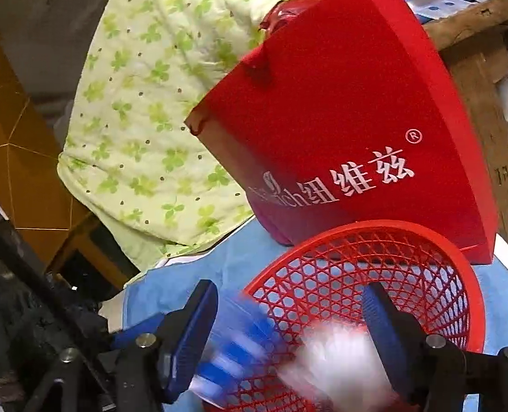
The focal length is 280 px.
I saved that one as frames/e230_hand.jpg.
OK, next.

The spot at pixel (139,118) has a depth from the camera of 45.1 inches.
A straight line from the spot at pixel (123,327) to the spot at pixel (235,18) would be 41.2 inches long.
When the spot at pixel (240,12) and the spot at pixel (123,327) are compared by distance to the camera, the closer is the spot at pixel (240,12).
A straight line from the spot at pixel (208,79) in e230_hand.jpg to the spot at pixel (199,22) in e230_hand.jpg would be 7.9 inches long.
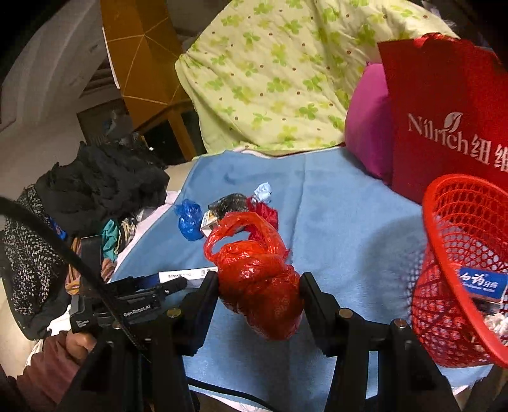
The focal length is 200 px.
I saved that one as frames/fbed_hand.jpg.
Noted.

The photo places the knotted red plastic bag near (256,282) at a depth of 4.5 inches.
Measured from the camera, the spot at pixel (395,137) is 11.0 inches away.
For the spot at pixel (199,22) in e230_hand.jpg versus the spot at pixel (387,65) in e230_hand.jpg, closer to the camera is the spot at pixel (387,65) in e230_hand.jpg.
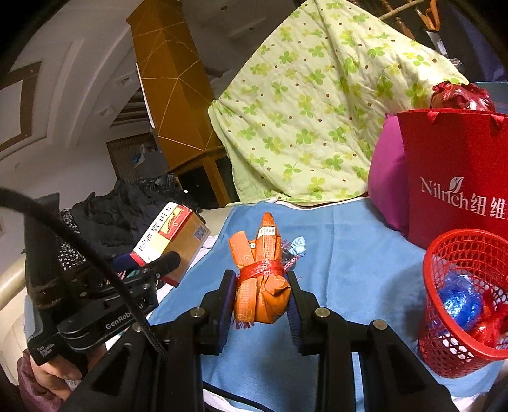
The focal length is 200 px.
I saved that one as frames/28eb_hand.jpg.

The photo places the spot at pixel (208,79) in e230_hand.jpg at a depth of 34.3 inches.
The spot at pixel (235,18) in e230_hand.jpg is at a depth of 24.2 inches.
